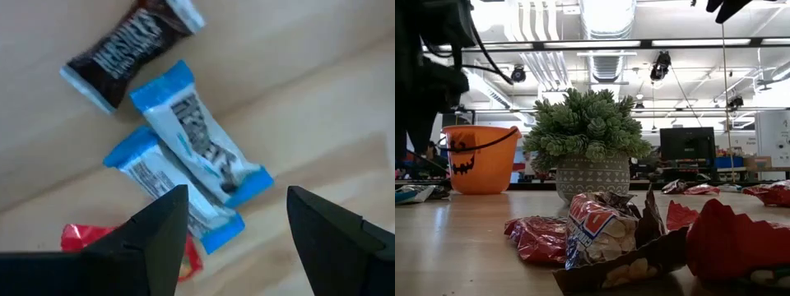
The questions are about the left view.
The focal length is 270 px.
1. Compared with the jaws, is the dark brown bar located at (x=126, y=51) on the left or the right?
Left, judging by the image.
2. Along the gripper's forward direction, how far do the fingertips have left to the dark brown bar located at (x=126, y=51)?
Around 3.8 cm forward.
